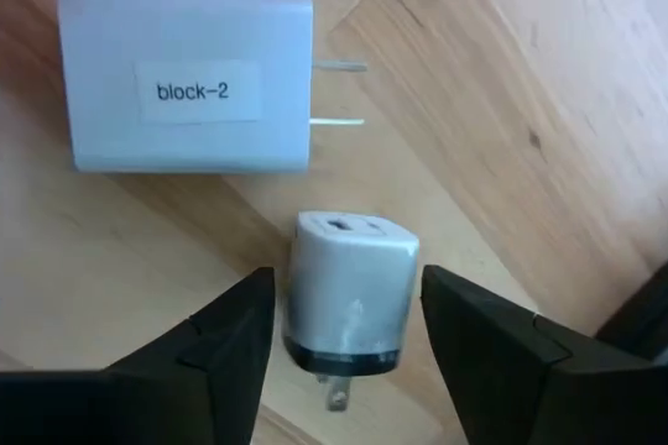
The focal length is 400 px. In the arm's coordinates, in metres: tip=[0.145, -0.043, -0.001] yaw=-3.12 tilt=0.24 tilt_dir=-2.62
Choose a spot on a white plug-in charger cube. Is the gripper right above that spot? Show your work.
White plug-in charger cube: pixel (189, 68)
Going straight down, the gripper lands at: (356, 286)
Error right in the picture ≈ -0.038 m
Error up in the picture ≈ 0.054 m
Picture right, in the arm's axes = (cos(yaw), sin(yaw)) = (cos(-3.12), sin(-3.12)) = (-1.000, -0.022)
Picture up, in the arm's axes = (-sin(yaw), cos(yaw)) = (0.022, -1.000)
Move = error right · picture right + error up · picture up = -0.038 · (-1.000, -0.022) + 0.054 · (0.022, -1.000) = (0.039, -0.053) m
New position = tip + move = (0.145, -0.043) + (0.039, -0.053) = (0.184, -0.096) m
Length of the move = √(0.039² + (-0.053)²) = 0.066 m
Lined up (within 0.02 m)? 0.066 ≥ 0.02, so no
